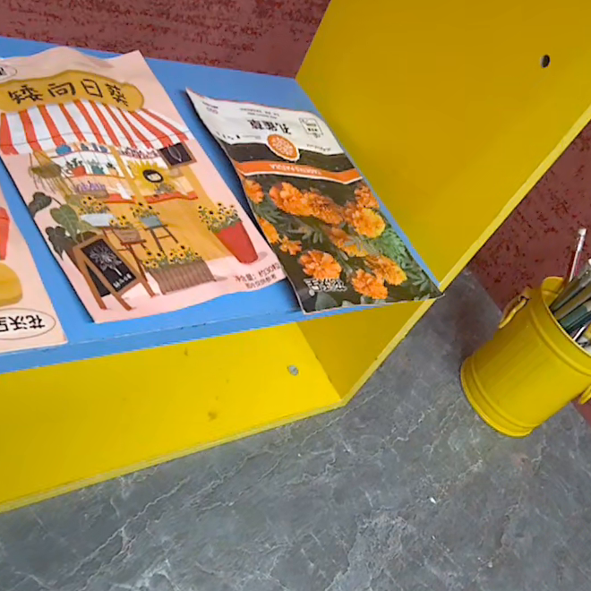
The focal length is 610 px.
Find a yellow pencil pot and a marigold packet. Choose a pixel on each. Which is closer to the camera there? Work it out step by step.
Yellow pencil pot: at (528, 370), depth ≈ 53.5 cm
Marigold packet: at (349, 261), depth ≈ 35.6 cm
Compare the depths: 35.6 < 53.5
Answer: marigold packet
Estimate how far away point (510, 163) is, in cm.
35.1
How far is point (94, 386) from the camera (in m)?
0.399
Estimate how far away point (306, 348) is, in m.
0.508
